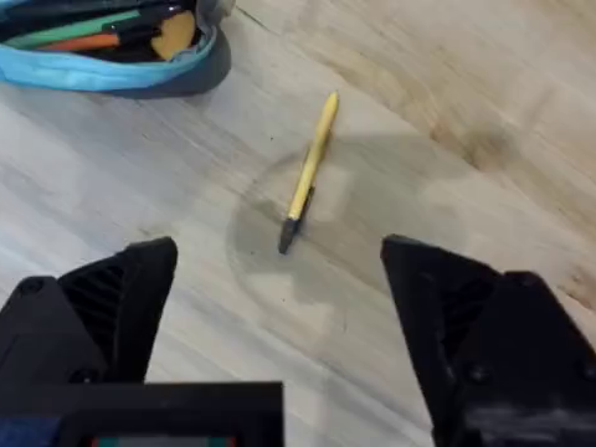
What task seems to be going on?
Picking up a pen, perhaps to put in the pouch
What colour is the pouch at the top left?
Light blue
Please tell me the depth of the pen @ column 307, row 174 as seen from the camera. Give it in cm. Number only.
39.4
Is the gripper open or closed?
Open
